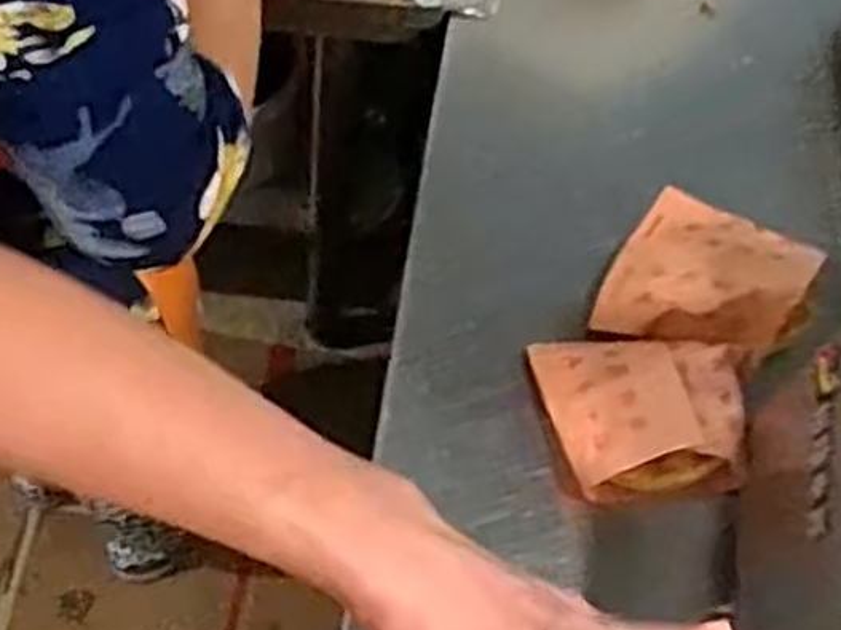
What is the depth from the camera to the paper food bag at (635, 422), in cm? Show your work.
Edge pixels: (541, 412), (745, 412)
True size across the view ≈ 12.4 cm
Apparent size = 745 − 541 = 204 px
Focal length ≈ 1150 px
Depth = focal length × true size / apparent size = 1150 × 12.4 / 204 = 69.9 cm
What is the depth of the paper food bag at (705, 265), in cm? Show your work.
Edge pixels: (616, 252), (790, 326)
True size across the view ≈ 12.1 cm
Apparent size = √((790 − 616)² + (326 − 252)²) = 189 px
Depth = focal length × true size / apparent size = 1150 × 12.1 / 189 = 73.6 cm
